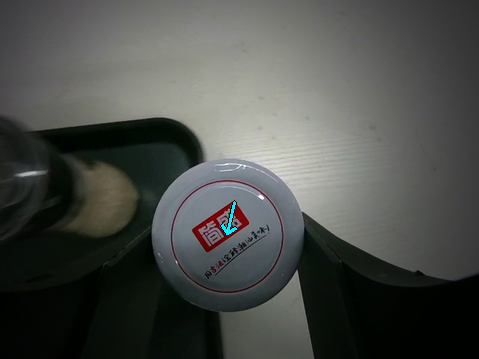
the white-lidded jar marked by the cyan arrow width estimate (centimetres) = 6
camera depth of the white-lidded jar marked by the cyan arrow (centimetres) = 12
